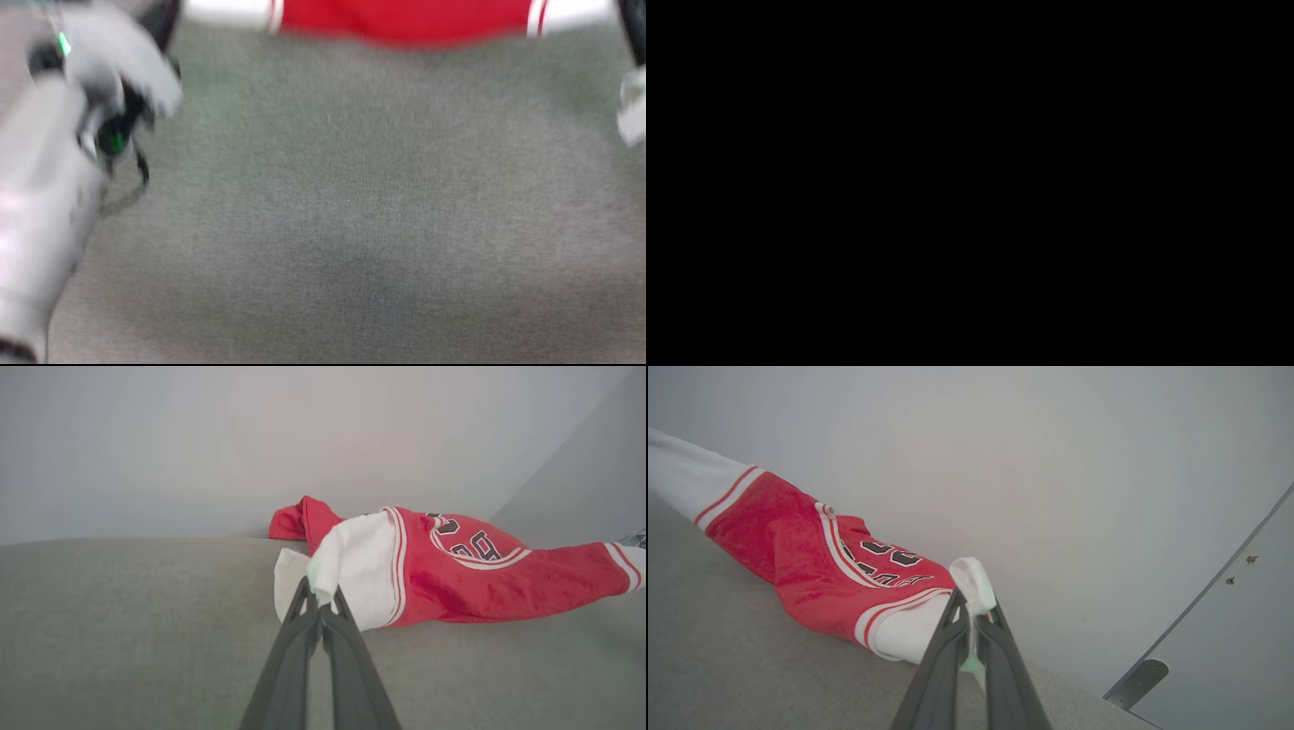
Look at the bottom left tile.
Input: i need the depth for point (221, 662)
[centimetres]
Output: ~19 centimetres
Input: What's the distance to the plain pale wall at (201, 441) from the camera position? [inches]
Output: ~13 inches
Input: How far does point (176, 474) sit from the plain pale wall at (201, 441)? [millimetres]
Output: ~67 millimetres
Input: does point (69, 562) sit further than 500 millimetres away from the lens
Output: no
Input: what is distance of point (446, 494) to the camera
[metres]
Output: ~0.48 metres
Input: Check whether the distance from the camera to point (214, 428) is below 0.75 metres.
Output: yes
